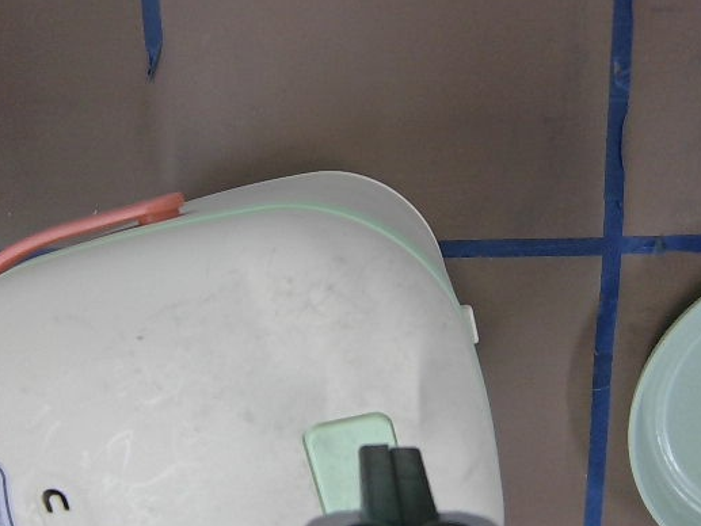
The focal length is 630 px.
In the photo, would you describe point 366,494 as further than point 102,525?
No

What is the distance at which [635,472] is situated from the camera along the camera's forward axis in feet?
1.130

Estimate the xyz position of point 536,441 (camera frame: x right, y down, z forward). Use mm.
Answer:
(110, 106, 375)

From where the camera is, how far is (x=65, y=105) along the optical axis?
0.349 m

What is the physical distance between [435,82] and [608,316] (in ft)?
0.528

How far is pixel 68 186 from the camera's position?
0.360 meters

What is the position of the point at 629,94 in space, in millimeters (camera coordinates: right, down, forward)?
(143, -87, 320)

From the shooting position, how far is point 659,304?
346mm

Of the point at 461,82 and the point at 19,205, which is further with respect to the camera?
the point at 19,205

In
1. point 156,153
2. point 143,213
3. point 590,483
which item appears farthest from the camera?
point 590,483

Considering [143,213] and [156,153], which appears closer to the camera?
[143,213]

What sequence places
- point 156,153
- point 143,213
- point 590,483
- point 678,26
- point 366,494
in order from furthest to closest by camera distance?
point 590,483
point 156,153
point 678,26
point 143,213
point 366,494

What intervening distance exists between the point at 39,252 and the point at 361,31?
19.2 centimetres

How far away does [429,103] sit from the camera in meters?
0.331

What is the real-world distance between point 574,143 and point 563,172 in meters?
0.016

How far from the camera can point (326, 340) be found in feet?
0.565

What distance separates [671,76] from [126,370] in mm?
293

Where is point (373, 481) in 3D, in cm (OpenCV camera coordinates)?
(0.5, 4.8, 13.9)

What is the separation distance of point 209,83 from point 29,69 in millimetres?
103

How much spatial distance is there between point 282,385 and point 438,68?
0.213 metres

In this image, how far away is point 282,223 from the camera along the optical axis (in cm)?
18.1

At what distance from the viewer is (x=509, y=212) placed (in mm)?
341

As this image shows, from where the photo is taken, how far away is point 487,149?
334 millimetres
